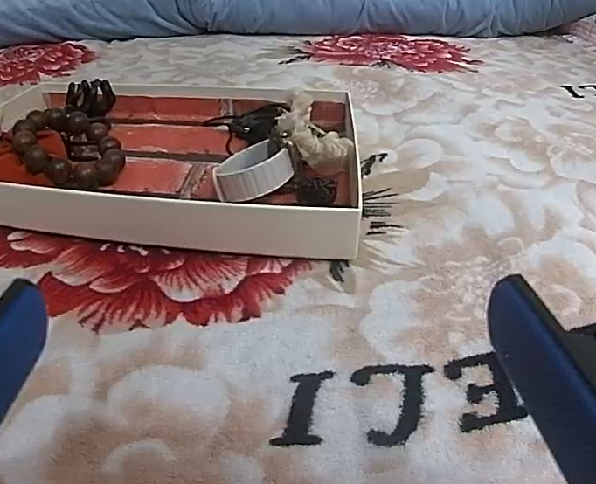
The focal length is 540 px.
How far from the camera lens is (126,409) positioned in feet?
0.712

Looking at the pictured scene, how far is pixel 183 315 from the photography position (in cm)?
27.6

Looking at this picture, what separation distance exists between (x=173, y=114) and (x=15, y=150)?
0.196 m

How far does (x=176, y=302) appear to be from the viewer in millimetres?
284

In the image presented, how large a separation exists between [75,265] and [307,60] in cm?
52.1

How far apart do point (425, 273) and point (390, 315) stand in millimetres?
45

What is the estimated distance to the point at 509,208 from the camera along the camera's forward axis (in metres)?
0.360

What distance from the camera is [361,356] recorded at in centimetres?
25.5

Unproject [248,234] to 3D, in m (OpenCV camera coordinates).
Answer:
(-0.029, -0.004, 0.316)

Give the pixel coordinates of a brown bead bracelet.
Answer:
[72, 152]

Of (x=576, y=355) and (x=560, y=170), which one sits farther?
(x=560, y=170)

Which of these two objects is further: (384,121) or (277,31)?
(277,31)

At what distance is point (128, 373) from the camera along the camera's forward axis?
0.771 ft

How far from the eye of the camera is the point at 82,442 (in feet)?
0.648

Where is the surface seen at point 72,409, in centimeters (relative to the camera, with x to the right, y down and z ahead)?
(-9.4, 7.7, 21.2)

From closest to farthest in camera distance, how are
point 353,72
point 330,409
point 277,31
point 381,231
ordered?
point 330,409, point 381,231, point 353,72, point 277,31

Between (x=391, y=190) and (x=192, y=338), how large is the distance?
20.4 cm

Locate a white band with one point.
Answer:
(255, 176)

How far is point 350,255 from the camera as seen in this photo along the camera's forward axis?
0.322 m
